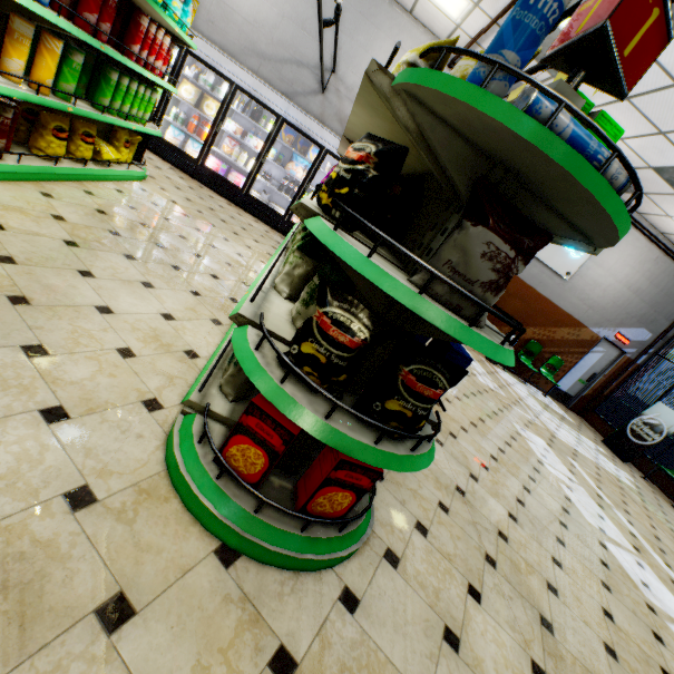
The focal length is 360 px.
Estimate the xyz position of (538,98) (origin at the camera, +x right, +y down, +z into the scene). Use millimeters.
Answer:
(618, -731, 1090)

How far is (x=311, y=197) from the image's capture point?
1.95 meters

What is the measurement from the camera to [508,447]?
4.83 m

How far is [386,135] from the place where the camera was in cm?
213

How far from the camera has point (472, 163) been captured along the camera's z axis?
137 centimetres

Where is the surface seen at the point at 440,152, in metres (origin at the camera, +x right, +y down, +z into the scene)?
(0.39, -0.70, 1.35)

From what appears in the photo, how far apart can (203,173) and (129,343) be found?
642cm

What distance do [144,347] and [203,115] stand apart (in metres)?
6.64

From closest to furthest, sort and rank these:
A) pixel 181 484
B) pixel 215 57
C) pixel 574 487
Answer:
1. pixel 181 484
2. pixel 574 487
3. pixel 215 57

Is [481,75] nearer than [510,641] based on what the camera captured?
Yes

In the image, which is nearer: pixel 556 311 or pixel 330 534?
pixel 330 534

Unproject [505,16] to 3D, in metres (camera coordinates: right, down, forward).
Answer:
(2.64, -5.05, 5.58)

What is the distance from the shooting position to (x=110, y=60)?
412cm

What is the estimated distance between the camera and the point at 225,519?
1.54 meters

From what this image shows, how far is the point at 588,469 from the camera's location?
634 centimetres

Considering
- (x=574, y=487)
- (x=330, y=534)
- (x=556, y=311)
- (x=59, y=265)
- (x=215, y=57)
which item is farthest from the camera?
(x=556, y=311)

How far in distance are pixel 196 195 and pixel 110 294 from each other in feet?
15.0

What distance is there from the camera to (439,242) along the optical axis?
1467 millimetres

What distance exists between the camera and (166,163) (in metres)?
7.21

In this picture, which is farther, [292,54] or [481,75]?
[292,54]

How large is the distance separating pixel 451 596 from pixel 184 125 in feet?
29.9

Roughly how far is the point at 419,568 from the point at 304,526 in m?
0.92

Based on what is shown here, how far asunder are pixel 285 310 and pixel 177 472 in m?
1.01
